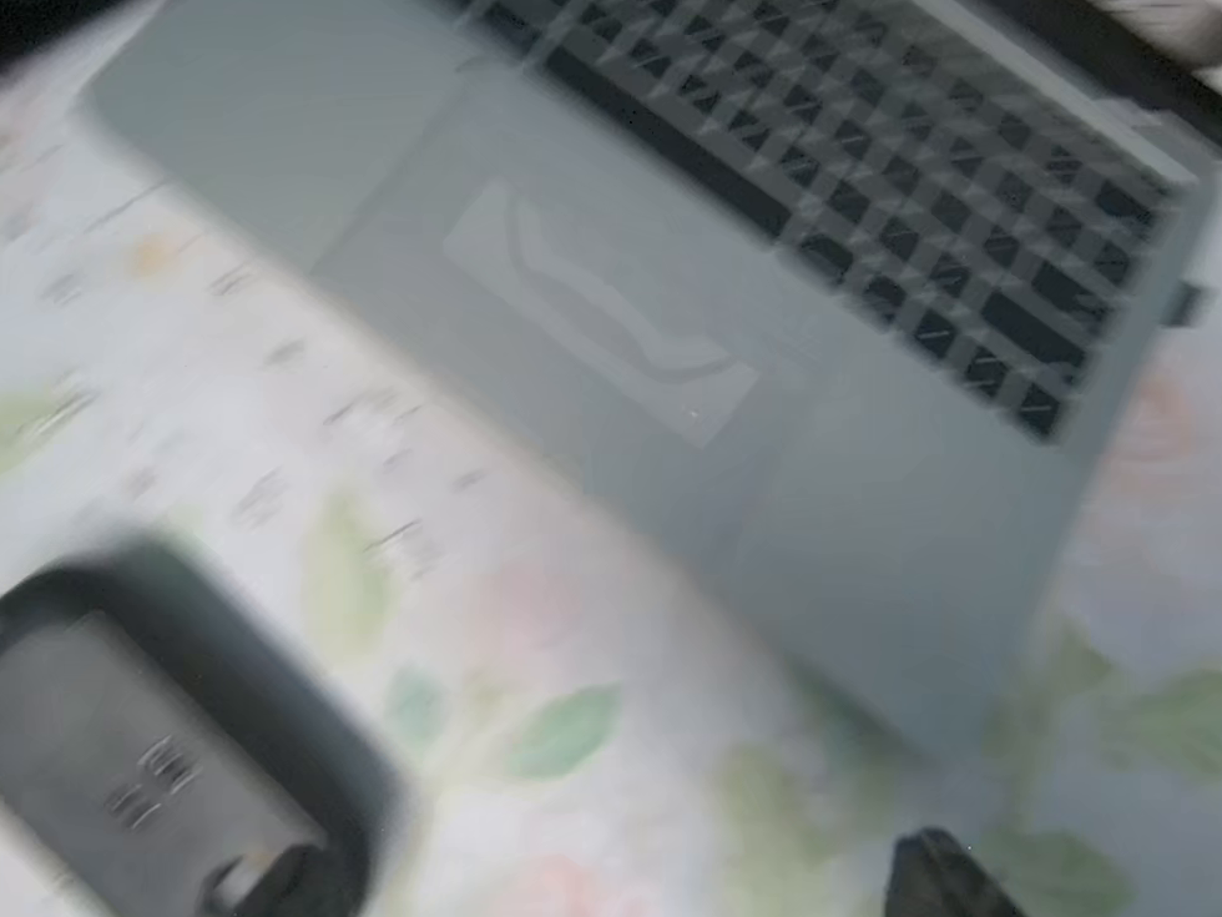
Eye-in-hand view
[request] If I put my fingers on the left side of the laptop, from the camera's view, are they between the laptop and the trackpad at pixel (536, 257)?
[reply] yes
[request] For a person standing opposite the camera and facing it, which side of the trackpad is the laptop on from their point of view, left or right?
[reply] left
